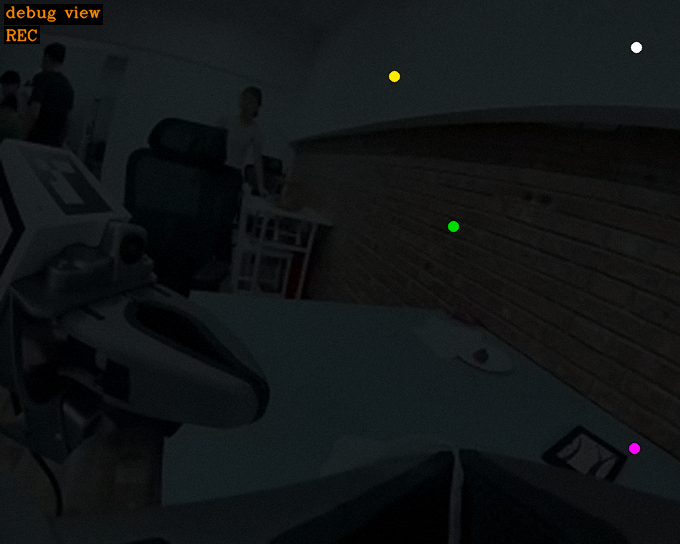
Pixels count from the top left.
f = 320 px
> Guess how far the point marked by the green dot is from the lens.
1.2 m
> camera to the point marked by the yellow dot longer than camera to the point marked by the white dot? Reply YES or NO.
YES
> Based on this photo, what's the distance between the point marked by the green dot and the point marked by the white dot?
0.8 m
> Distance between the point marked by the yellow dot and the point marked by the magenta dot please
1.9 m
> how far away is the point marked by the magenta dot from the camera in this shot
0.4 m
